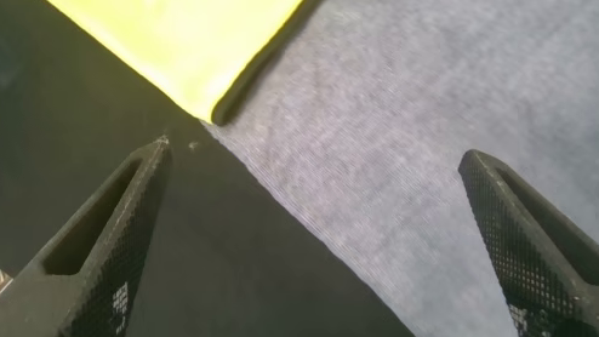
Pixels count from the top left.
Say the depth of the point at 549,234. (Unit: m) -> Approx. 0.093 m.
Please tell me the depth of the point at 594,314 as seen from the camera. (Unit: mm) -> Approx. 71 mm.
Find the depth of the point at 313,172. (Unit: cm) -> Approx. 29.9 cm.
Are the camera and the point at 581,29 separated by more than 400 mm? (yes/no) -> No.
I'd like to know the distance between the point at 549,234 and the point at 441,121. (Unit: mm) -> Approx. 212 mm.
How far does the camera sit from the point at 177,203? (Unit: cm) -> Approx. 30.8 cm.
